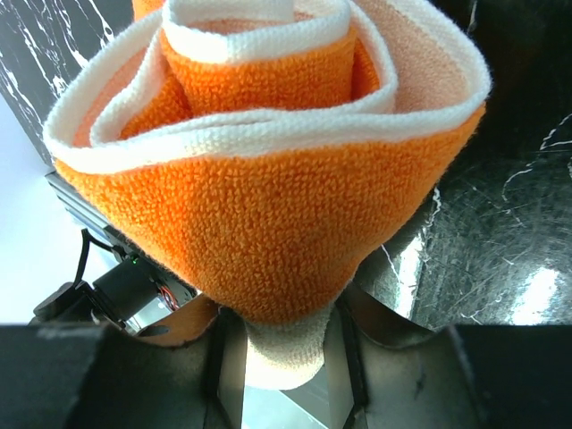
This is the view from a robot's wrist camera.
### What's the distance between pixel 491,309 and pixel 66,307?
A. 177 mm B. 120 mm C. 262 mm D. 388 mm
D

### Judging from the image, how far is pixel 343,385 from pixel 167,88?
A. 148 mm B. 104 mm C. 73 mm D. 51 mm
C

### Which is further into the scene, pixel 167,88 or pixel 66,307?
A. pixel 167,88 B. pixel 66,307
B

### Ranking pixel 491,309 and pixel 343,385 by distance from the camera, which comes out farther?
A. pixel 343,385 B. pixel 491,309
B

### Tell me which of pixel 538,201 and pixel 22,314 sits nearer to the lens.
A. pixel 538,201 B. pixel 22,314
A

